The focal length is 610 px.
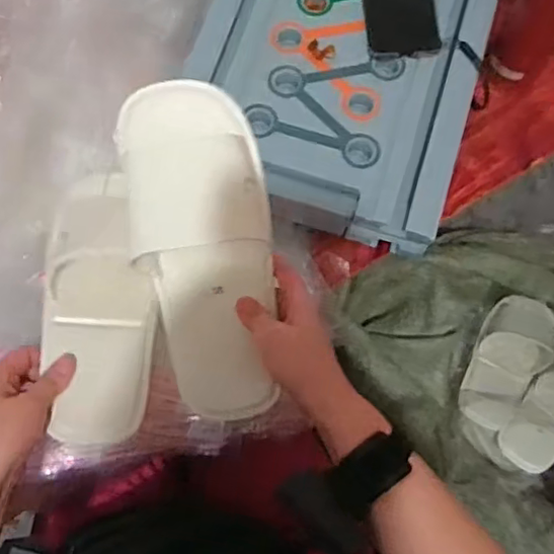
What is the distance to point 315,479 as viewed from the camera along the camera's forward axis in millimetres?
457

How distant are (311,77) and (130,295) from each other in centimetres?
30.9

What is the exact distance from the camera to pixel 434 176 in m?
0.65

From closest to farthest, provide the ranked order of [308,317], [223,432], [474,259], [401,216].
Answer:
[308,317] < [223,432] < [401,216] < [474,259]

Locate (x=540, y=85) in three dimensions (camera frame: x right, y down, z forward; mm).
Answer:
(309, -224, 769)

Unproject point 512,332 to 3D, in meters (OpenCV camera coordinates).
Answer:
(0.388, 0.095, 1.037)

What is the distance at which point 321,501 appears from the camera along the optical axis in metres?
0.45

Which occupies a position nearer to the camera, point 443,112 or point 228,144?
point 228,144

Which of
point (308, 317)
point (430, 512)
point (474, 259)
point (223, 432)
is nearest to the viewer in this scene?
point (430, 512)

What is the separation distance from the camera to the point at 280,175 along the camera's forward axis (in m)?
0.63

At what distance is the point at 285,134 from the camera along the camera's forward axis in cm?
65.0

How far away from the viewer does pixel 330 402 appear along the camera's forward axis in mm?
464

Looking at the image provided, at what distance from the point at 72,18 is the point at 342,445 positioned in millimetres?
485

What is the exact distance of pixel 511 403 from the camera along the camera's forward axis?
98.3cm

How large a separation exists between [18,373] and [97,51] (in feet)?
1.15

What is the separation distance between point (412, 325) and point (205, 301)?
0.55m

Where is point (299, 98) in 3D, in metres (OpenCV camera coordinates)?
(0.022, -0.187, 0.667)

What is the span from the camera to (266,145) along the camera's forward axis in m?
0.64

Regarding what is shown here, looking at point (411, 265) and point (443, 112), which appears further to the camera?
point (411, 265)

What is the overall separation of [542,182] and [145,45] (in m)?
0.90

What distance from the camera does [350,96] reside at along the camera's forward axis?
0.67 m

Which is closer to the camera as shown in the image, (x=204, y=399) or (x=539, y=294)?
(x=204, y=399)

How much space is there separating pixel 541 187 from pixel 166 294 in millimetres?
1020
